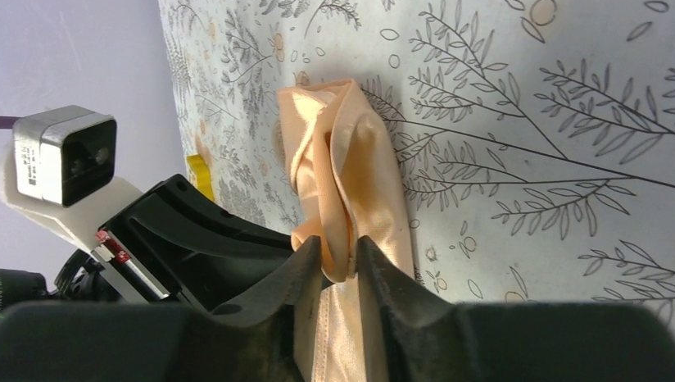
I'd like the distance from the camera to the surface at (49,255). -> 0.604 m
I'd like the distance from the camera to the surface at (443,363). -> 0.035 m
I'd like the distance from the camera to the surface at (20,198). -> 0.171 m
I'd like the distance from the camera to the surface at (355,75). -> 0.176 m
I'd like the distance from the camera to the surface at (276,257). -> 0.199 m
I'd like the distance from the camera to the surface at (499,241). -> 0.129 m
